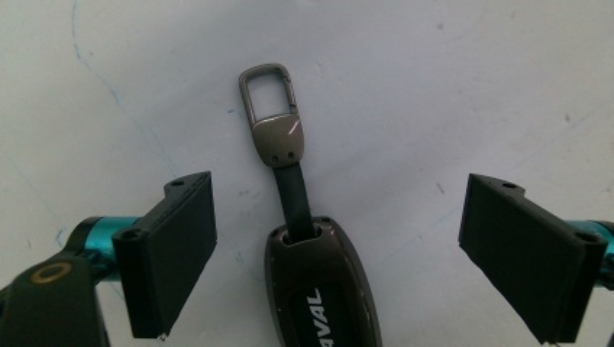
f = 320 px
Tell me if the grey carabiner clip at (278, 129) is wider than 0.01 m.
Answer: Yep.
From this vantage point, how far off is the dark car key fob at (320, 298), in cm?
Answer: Approximately 12.2 cm.
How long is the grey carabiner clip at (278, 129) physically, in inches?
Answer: Approximately 1.7 in.
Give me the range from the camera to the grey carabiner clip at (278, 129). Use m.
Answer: Approximately 0.127 m.
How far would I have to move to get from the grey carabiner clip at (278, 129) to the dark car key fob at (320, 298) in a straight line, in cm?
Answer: Approximately 6.9 cm.
